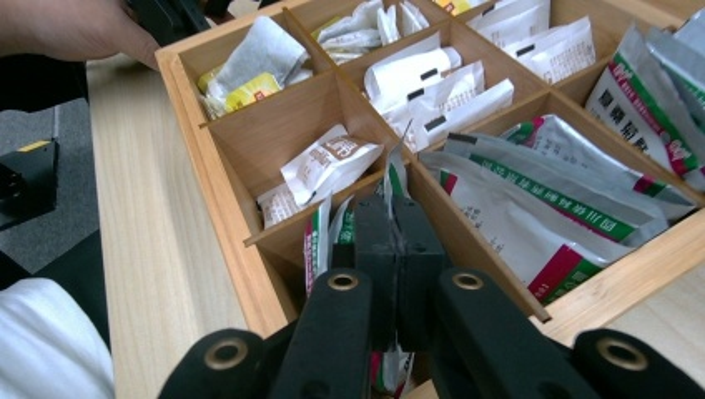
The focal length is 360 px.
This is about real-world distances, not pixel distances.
Question: If I drew a straight line from the point at (519, 245) to the point at (112, 230), how long would it be? Roughly is fine.
Answer: About 24cm.

Question: Order the point at (183, 30) and the green-and-white sachet @ (394, 177) by distance to the camera: which is closest?
Answer: The green-and-white sachet @ (394, 177) is the nearer one.

Question: What's the camera's distance to the white-and-brown packet @ (328, 167)? Roughly is fine.
Answer: About 16cm from the camera.

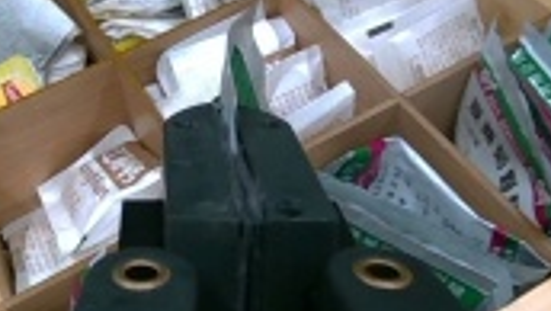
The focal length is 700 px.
Question: If I drew a straight line from the point at (62, 286) to the point at (273, 203), how long would it be? Roughly is fine.
Answer: About 13cm.

Question: Order the point at (273, 203) and the point at (389, 113) by distance to the camera: which is closest?
Answer: The point at (273, 203) is the nearer one.

Question: What's the camera's distance to the point at (84, 254)? Roughly is fine.
Answer: About 21cm from the camera.

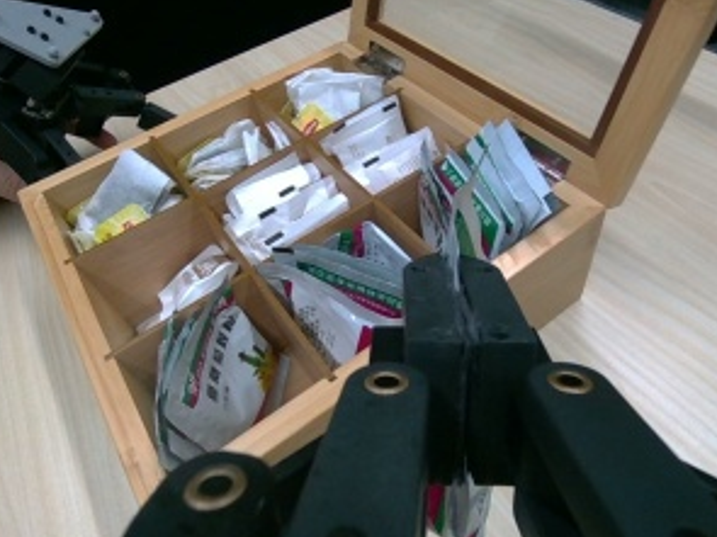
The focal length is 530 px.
Question: If I drew a straight line from the point at (431, 295) to the point at (154, 270), how long would it be? Roughly is fine.
Answer: About 25cm.

Question: Order the point at (431, 295) and the point at (577, 426) by distance to the camera: which is closest?
Answer: The point at (577, 426) is the nearer one.

Question: What's the camera's distance to the point at (271, 368)? Roughly is fine.
Answer: About 27cm from the camera.

